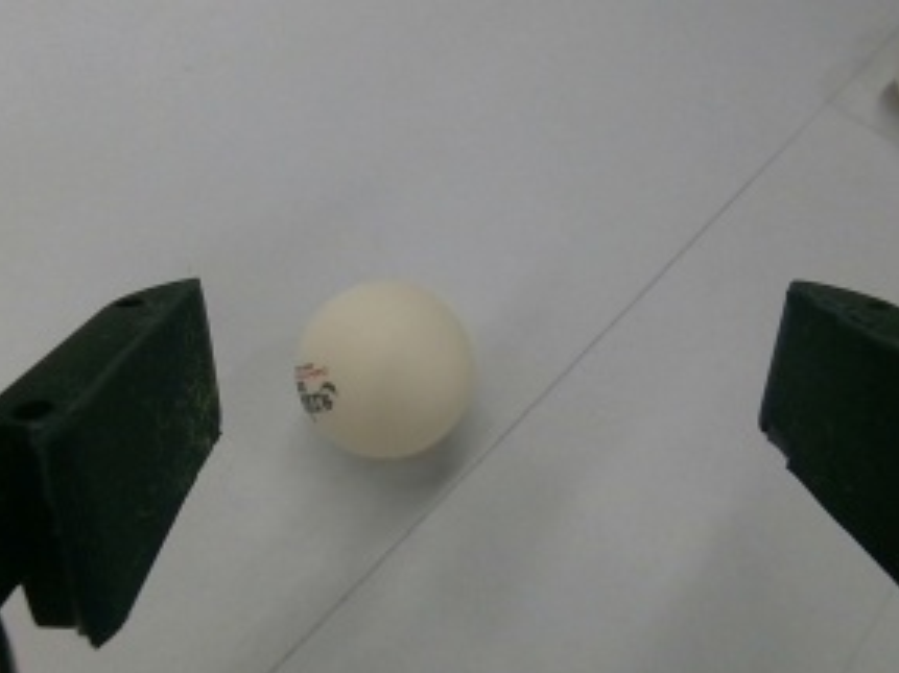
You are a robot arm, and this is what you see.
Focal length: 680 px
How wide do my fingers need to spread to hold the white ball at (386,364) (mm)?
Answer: Roughly 38mm.
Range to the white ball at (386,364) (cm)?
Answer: The depth is 13.8cm.
